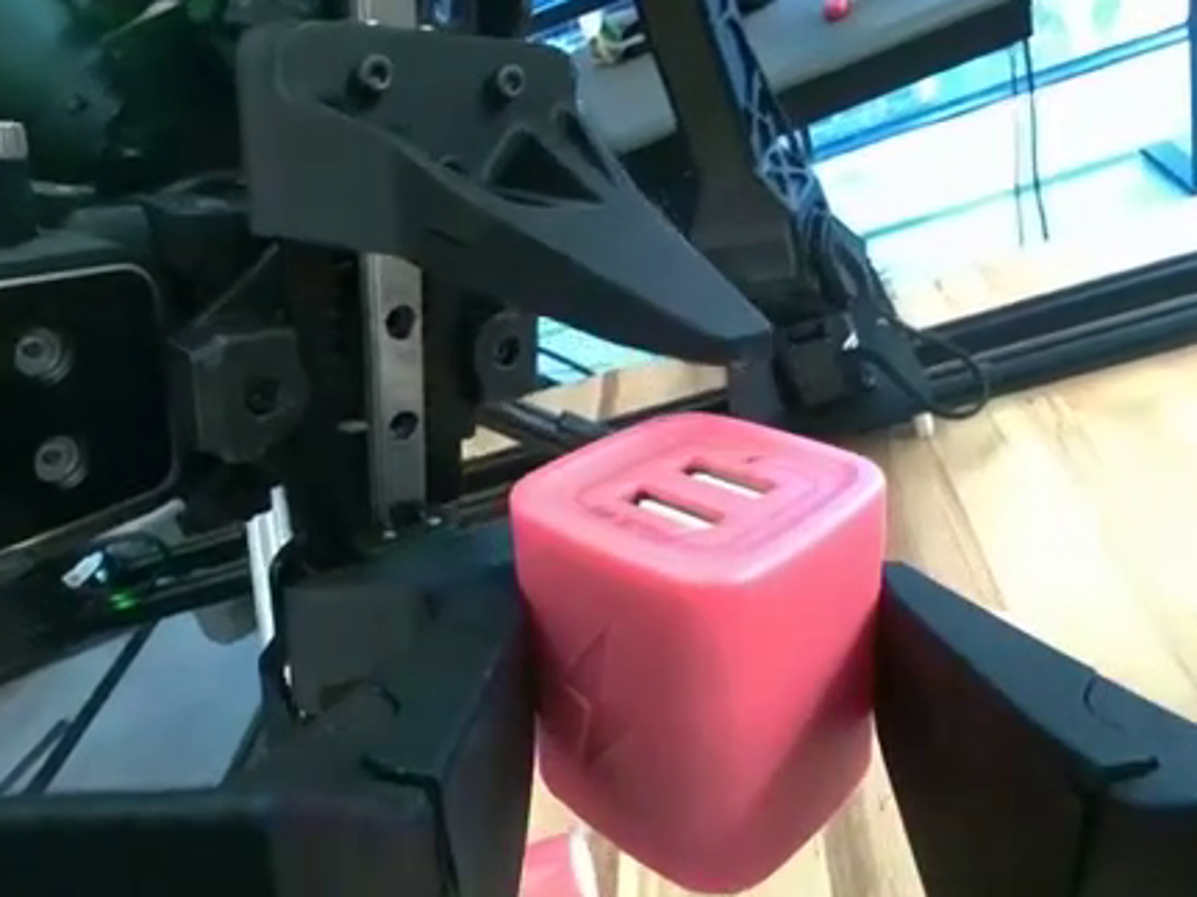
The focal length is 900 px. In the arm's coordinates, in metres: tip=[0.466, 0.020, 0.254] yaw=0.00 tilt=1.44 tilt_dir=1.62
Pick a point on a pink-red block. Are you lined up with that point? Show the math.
Pink-red block: at (695, 637)
Going straight down, the gripper lands at: (721, 603)
Error right in the image ≈ 0.000 m
Error up in the image ≈ -0.021 m
Image right, in the arm's axes = (cos(yaw), sin(yaw)) = (cos(0.00), sin(0.00)) = (1.000, 0.000)
Image up, in the arm's axes = (-sin(yaw), cos(yaw)) = (0.000, 1.000)
Move = error right × image right + error up × image up = 0.000 × (1.000, 0.000) + (-0.021) × (0.000, 1.000) = (0.000, -0.021) m
New position = tip + move = (0.466, 0.020) + (0.000, -0.021) = (0.466, -0.001) m
Distance to move = √(0.000² + (-0.021)²) = 0.021 m
Lined up (within 0.02 m)? 0.021 ≥ 0.02, so no
